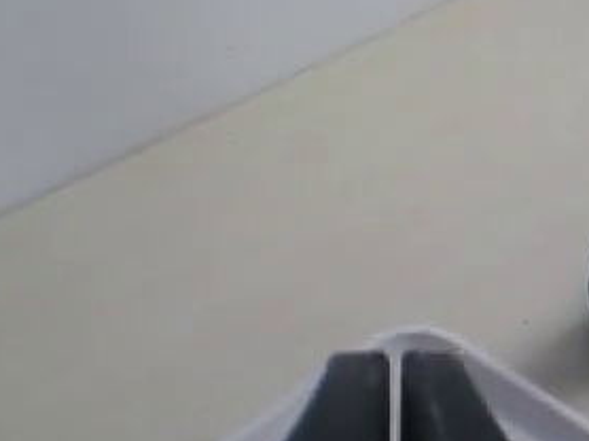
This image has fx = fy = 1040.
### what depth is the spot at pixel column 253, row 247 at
About 0.622 m.

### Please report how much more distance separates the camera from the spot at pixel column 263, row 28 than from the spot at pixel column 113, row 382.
About 0.219 m.

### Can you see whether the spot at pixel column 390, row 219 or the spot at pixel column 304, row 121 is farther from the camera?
The spot at pixel column 304, row 121.

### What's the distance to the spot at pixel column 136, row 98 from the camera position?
About 0.720 m.

